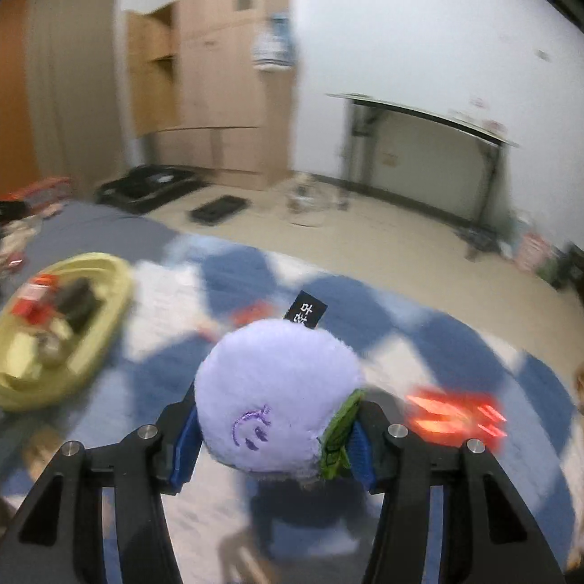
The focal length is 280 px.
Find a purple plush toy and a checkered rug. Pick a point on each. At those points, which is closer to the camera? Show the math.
Purple plush toy: pixel (277, 395), depth ≈ 8.5 cm
Checkered rug: pixel (470, 355), depth ≈ 24.7 cm
Depths: 8.5 < 24.7
Answer: purple plush toy
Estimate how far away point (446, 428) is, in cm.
17.6
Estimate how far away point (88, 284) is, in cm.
35.9
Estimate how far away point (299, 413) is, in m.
0.085
